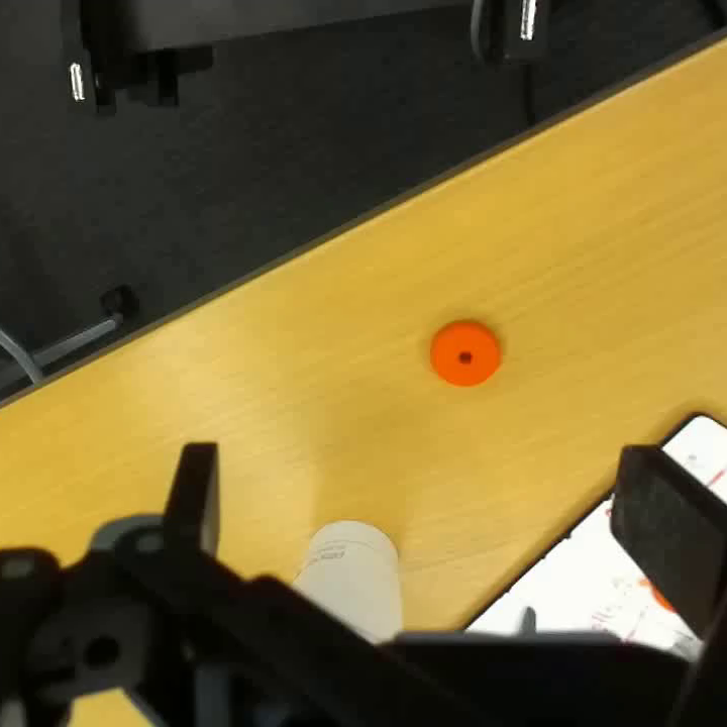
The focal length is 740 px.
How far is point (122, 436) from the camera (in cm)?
49.5
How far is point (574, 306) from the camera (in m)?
0.394
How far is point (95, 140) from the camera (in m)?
1.505
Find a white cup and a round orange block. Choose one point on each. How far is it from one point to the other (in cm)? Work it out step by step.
White cup: at (345, 579), depth ~ 42.1 cm
Round orange block: at (462, 349), depth ~ 40.7 cm
Offset across the image ~ 14.5 cm
Depth offset = 42.1 - 40.7 = 1.4 cm
Total distance = sqrt(offset across the image**2 + depth offset**2) = sqrt(14.5**2 + 1.4**2) = 14.6 cm
